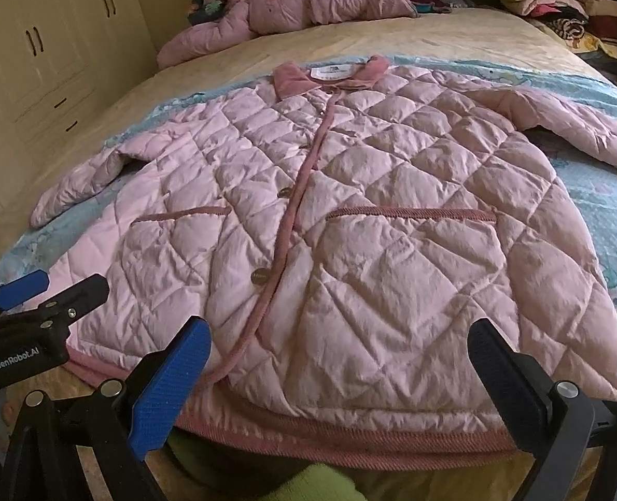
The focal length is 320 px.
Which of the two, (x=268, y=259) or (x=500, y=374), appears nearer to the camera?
(x=500, y=374)

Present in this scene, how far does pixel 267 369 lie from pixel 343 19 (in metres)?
1.520

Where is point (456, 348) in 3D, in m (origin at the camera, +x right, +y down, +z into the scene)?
(0.084, 0.058, 0.164)

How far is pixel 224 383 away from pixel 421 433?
134 mm

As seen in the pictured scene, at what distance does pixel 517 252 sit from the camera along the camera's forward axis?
0.650ft

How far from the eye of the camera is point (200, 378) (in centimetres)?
21.0

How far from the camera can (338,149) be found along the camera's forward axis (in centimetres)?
35.2

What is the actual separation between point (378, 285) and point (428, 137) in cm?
22.2

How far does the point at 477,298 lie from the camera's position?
0.599 ft

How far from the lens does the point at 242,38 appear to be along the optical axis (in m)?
1.325

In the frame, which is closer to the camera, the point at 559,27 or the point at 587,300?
the point at 587,300

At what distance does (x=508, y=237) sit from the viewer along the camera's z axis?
0.209 meters

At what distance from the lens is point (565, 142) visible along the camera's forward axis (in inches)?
12.04

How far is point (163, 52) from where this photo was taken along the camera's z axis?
1365 mm

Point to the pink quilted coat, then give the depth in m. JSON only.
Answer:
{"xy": [341, 214], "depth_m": 0.266}

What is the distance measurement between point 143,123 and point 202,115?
11.19 inches

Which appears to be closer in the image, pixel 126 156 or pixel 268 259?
pixel 268 259

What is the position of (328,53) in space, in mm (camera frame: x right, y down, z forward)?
(47, -559, 779)
